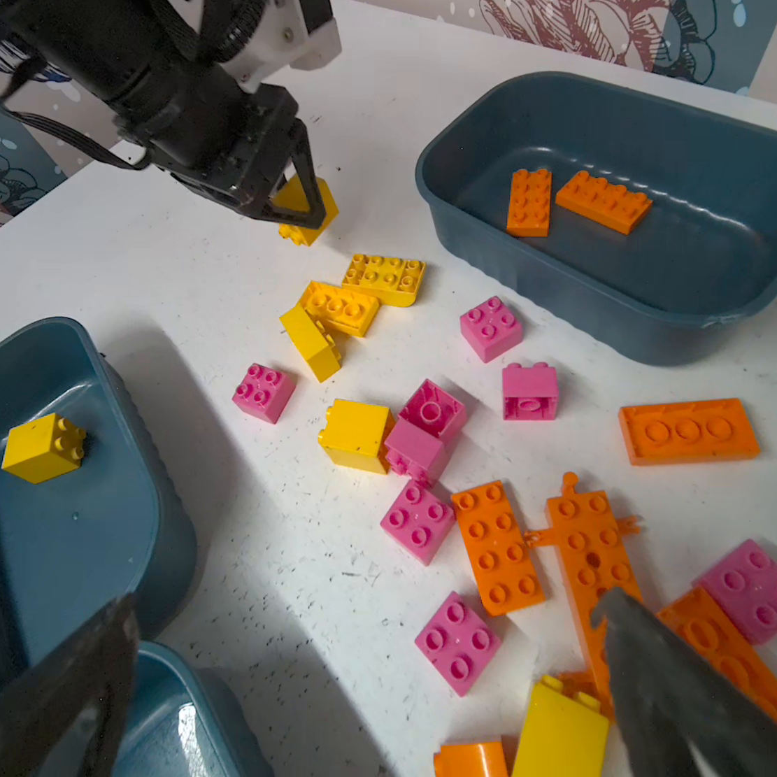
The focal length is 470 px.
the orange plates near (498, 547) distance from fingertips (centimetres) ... 19.1
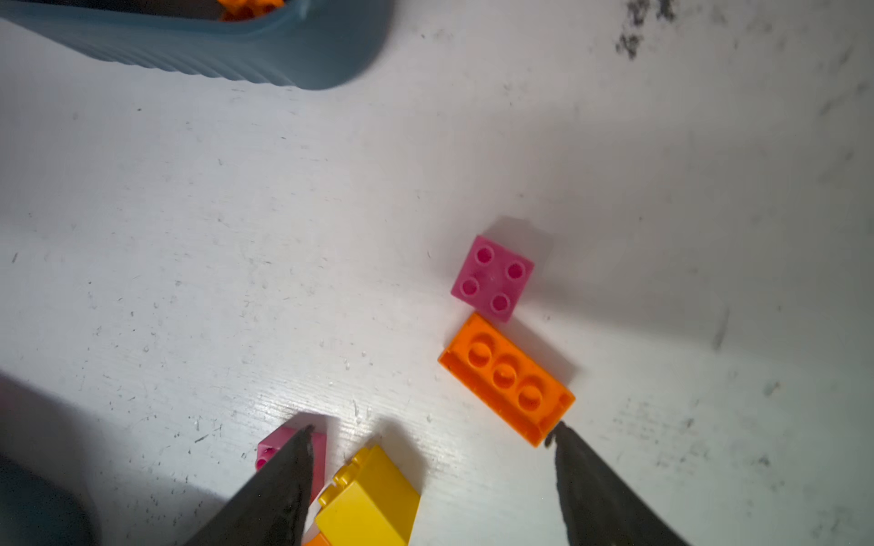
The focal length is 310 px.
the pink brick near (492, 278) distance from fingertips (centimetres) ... 7.8
